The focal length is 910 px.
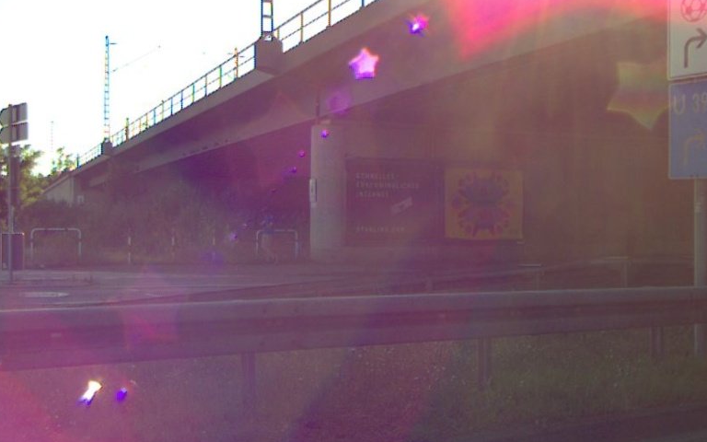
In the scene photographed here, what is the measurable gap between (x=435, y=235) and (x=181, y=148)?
24.4 m

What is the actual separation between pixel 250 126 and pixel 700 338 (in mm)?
32057

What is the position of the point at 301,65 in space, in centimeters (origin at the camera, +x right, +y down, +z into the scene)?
(-180, -505, 3062)

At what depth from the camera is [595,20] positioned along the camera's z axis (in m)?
17.9

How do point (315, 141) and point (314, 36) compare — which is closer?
point (314, 36)

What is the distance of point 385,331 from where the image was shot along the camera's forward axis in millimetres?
5892

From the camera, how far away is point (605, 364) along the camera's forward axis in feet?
24.5

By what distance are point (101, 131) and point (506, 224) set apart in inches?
1716

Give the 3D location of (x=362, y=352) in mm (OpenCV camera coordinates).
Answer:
(55, 1013, 7356)

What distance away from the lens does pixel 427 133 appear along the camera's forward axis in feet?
107

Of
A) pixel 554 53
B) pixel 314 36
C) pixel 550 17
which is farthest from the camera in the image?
pixel 314 36

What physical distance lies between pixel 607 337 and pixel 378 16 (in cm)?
1446

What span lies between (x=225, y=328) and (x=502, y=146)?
2998 centimetres

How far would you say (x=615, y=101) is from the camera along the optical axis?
102ft

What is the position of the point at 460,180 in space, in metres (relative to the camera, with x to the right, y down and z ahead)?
(3.80, -1.41, 33.28)

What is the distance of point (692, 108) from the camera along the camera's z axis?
33.0 meters

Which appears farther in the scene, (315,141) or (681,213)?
(681,213)

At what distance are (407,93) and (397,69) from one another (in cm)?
169

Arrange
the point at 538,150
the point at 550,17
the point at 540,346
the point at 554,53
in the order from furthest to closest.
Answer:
the point at 538,150, the point at 554,53, the point at 550,17, the point at 540,346

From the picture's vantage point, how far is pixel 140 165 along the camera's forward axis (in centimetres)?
7049

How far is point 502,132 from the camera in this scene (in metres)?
34.4

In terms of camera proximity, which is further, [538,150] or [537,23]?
[538,150]

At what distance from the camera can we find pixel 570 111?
34096mm
